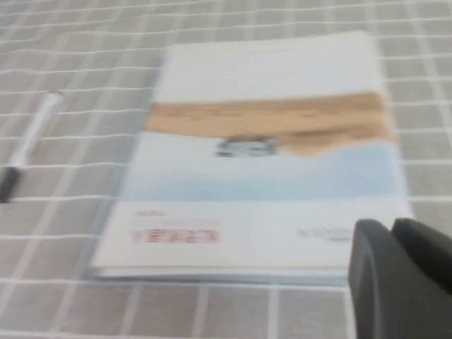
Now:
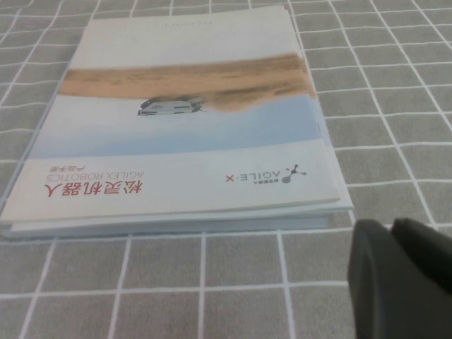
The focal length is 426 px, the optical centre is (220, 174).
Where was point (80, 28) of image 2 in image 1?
[160, 49]
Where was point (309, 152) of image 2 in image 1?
[385, 210]
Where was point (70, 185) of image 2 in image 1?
[154, 231]
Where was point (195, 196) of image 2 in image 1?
[269, 251]
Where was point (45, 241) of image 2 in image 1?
[129, 283]
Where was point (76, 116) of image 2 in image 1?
[159, 154]
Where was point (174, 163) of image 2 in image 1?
[248, 212]
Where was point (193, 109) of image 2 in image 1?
[268, 152]
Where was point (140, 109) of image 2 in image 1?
[218, 150]
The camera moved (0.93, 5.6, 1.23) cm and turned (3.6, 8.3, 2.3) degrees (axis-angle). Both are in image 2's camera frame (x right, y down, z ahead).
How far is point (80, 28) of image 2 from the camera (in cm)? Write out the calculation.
Match in image 1: (160, 49)
Lens distortion: small
Corrected for the turn = (160, 49) rotated by (-3.6, -8.3, -2.3) degrees = (92, 78)
Shift in y = 78 - 28 = 50 px
Pixels from centre = 78 - 174 = -96 px
Depth = (focal length * move down - pixels from centre * move ahead) / shift = (426 * 5.6 - (-96) * 1.23) / 50 = (2385.6 - (-118.08)) / 50 = 2503.68 / 50 = 50.1 cm
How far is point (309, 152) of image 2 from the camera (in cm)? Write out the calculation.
Match in image 1: (385, 210)
Lens distortion: small
Corrected for the turn = (385, 210) rotated by (-3.6, -8.3, -2.3) degrees = (320, 230)
Shift in y = 230 - 152 = 78 px
Pixels from centre = 230 - 174 = 56 px
Depth = (focal length * move down - pixels from centre * move ahead) / shift = (426 * 5.6 - 56 * 1.23) / 78 = (2385.6 - 68.88) / 78 = 2316.72 / 78 = 29.7 cm
